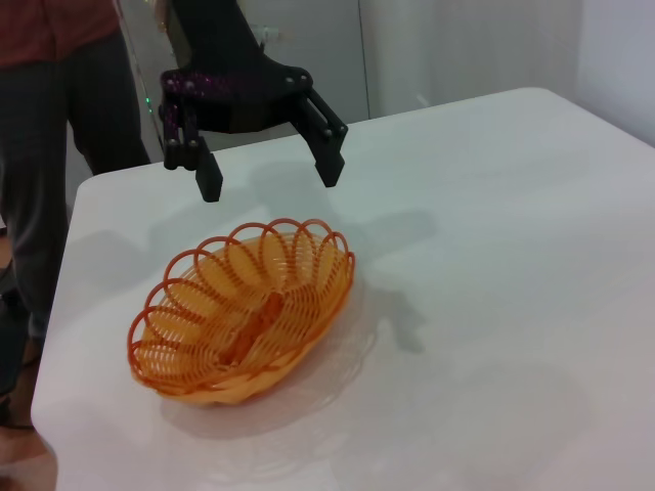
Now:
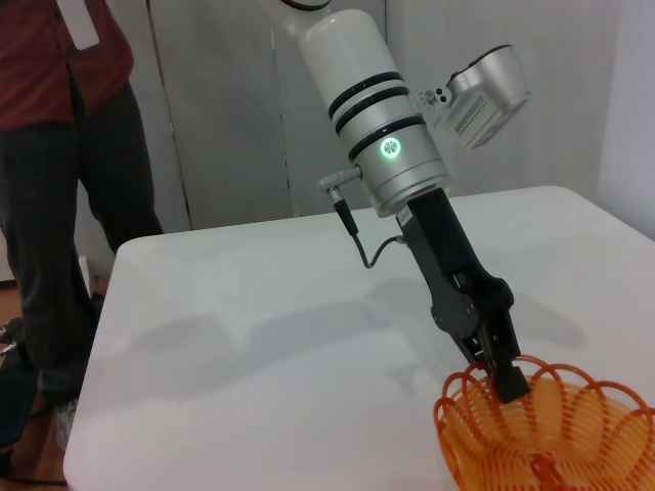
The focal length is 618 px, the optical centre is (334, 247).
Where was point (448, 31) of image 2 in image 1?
out of view
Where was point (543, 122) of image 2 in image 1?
[519, 21]
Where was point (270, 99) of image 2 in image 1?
hidden
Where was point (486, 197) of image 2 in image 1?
[462, 106]
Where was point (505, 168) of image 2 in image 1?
[482, 75]
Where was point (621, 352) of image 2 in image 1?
[602, 251]
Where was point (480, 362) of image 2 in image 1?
moved
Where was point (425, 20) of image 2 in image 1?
out of view
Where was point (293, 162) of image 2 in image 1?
hidden
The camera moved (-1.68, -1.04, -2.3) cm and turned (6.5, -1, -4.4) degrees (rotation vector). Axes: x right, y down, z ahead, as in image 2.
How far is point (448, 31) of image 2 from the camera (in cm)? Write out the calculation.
In image 1: out of view, so can't triangulate
Depth ≈ 136.8 cm
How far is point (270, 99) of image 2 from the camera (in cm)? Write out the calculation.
In image 1: hidden, so can't triangulate
Depth ≈ 187.0 cm
